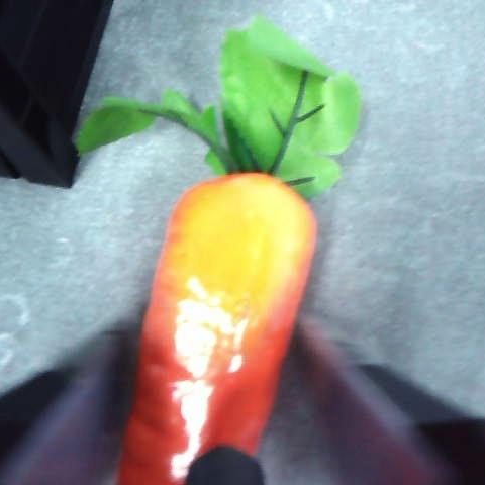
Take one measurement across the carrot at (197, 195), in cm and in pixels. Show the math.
Real size ≈ 11.2 cm
Edge pixels: (123, 441), (248, 29)
Size in the image = √((248 - 123)² + (441 - 29)²) = 431 px
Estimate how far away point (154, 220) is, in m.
0.15
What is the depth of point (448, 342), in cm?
13.2
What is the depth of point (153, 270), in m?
0.14
